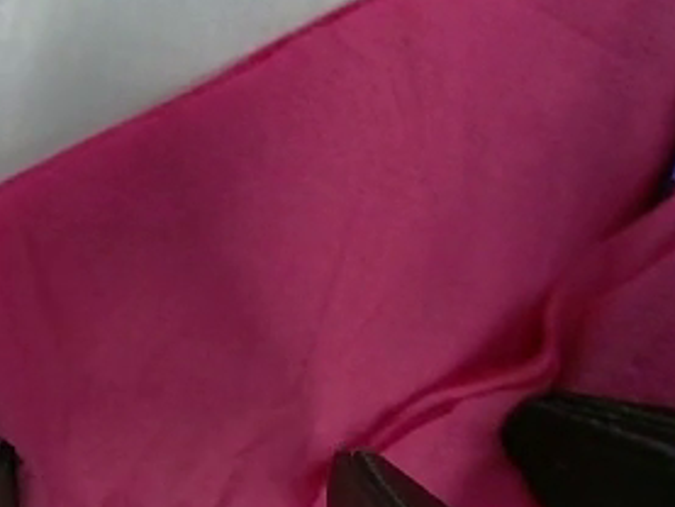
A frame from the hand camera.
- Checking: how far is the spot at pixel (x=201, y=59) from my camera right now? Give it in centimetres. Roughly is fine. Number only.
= 14
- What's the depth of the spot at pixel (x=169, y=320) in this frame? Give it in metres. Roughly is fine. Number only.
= 0.15
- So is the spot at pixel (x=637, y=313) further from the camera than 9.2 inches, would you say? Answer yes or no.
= no
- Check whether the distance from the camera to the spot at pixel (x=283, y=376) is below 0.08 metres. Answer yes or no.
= no
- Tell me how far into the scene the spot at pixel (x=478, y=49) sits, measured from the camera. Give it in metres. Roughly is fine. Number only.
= 0.16
